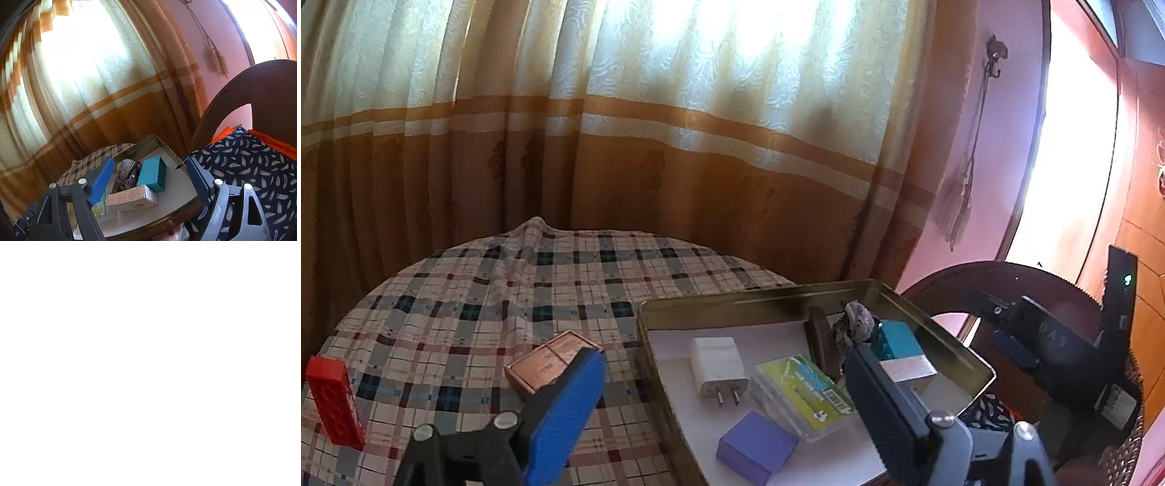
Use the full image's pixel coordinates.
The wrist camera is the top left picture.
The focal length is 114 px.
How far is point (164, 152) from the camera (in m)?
0.26
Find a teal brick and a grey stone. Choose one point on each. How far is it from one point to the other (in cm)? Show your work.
Teal brick: at (152, 173), depth ≈ 18.3 cm
Grey stone: at (127, 172), depth ≈ 20.1 cm
Offset across the image ≈ 4.7 cm
Depth offset = 20.1 − 18.3 = 1.8 cm
Total distance = √(offset across the image² + depth offset²) = √(4.7² + 1.8²) = 5.0 cm
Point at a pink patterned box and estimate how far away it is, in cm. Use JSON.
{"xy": [130, 198], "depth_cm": 14.3}
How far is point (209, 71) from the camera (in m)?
0.47
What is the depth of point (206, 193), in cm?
6.3
